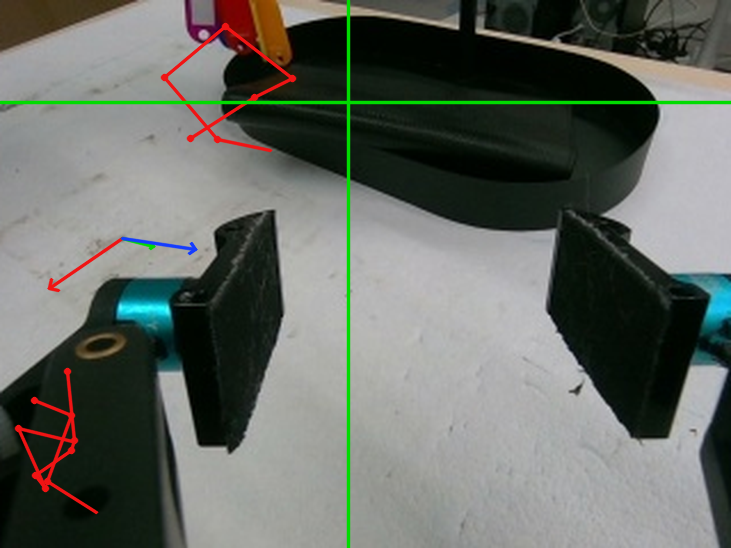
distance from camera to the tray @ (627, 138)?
11.4 inches
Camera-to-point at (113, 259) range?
10.6 inches
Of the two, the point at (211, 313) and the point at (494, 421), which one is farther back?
The point at (494, 421)
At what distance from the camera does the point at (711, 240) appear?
9.1 inches
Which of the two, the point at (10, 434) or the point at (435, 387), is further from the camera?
The point at (435, 387)
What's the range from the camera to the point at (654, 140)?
11.6 inches
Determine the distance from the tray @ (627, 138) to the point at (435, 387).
8.0 inches
